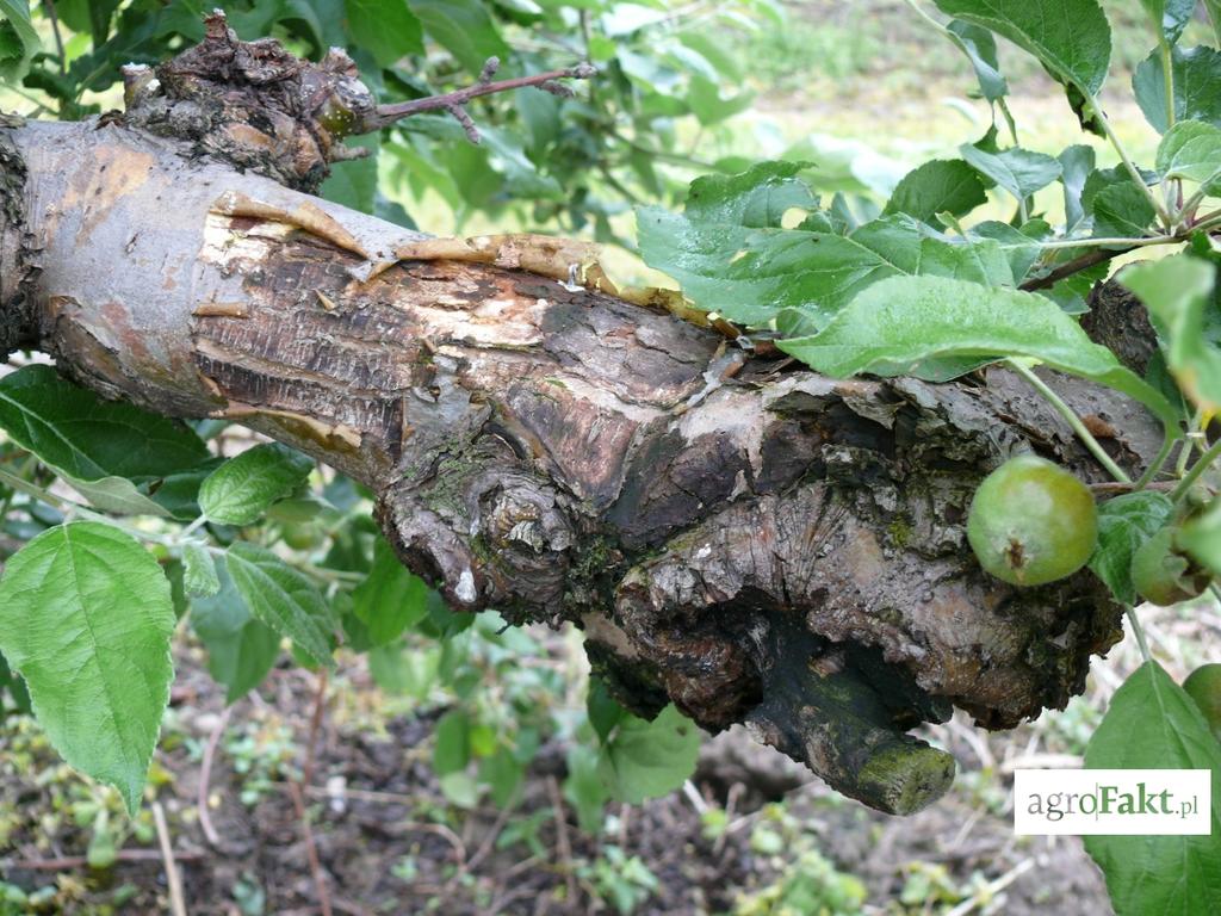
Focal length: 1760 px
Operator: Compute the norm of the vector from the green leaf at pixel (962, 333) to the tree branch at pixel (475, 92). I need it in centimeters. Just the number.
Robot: 18.8
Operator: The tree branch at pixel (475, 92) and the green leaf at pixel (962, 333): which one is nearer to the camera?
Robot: green leaf
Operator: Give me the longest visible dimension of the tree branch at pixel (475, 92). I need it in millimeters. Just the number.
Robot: 65
